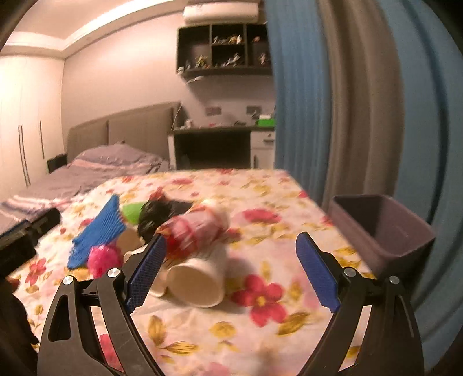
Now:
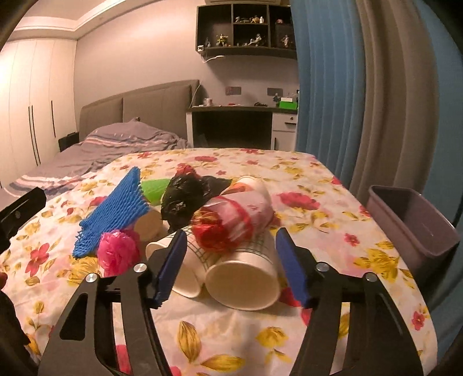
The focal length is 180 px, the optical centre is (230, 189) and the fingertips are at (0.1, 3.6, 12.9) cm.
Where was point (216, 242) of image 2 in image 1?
[171, 252]
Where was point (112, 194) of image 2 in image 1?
[98, 216]
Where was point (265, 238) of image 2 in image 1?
[214, 249]
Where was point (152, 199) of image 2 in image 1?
[132, 219]
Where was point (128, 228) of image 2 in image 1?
[111, 243]
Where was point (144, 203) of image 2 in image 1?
[122, 223]
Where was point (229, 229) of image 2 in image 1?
[179, 241]
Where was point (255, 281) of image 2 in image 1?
[206, 284]
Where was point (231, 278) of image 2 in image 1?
[187, 281]
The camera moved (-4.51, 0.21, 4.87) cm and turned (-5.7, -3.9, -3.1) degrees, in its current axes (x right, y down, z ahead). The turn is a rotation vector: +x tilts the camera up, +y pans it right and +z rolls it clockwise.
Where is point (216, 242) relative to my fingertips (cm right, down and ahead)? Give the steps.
In image 1: (171, 252)
Lens distortion: too large to triangulate
Depth ≈ 14.4 cm
Right of the camera ≈ -1.2 cm
Down from the camera ≈ 4.4 cm
From the fingertips = (right, down, depth) − fingertips = (-1.2, 4.4, 14.4) − (0.1, 3.6, 12.9) = (-1.3, 0.8, 1.5) cm
If I closed now, would that point be between the fingertips? maybe
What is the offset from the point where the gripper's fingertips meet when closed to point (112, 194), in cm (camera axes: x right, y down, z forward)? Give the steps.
In image 1: (98, 216)
Lens distortion: too large to triangulate
Depth ≈ 22.5 cm
Right of the camera ≈ -17.7 cm
Down from the camera ≈ 0.8 cm
From the fingertips = (right, down, depth) − fingertips = (-17.7, 0.8, 22.5) − (0.1, 3.6, 12.9) = (-17.8, -2.8, 9.6) cm
If I closed now, would that point be between the fingertips? no
